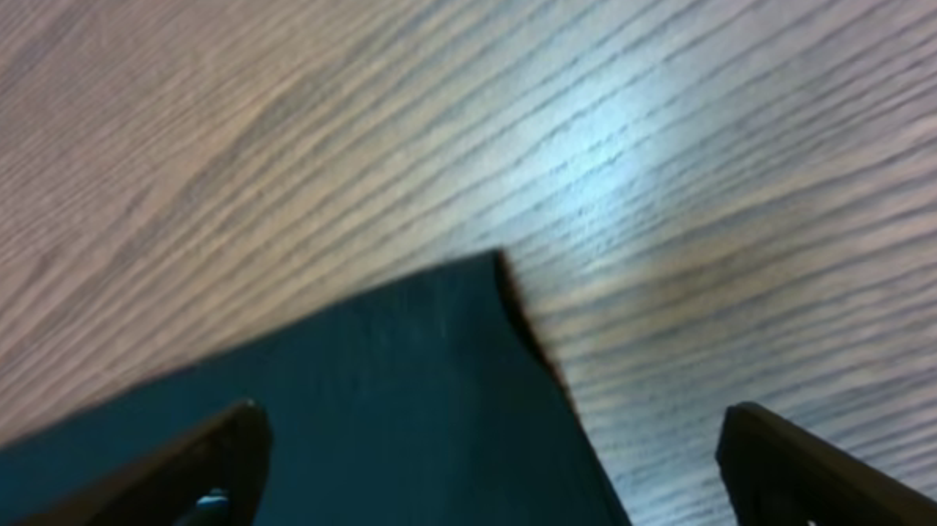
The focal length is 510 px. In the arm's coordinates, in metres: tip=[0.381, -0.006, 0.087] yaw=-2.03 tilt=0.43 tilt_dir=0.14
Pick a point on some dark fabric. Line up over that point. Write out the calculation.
Dark fabric: pixel (429, 437)
Spot straight below the gripper: (560, 317)
Error right in the picture: about -0.052 m
Error up in the picture: about -0.053 m
Picture right, in the arm's axes = (cos(yaw), sin(yaw)) = (cos(-2.03), sin(-2.03)) = (-0.443, -0.896)
Picture up, in the arm's axes = (-sin(yaw), cos(yaw)) = (0.896, -0.443)
Move = error right * picture right + error up * picture up = -0.052 * (-0.443, -0.896) + (-0.053) * (0.896, -0.443) = (-0.024, 0.070) m
New position = tip + move = (0.381, -0.006) + (-0.024, 0.070) = (0.357, 0.064) m
Distance to move = sqrt((-0.024)^2 + 0.070^2) = 0.074 m
Already lined up (within 0.02 m)? 0.074 >= 0.02, so no
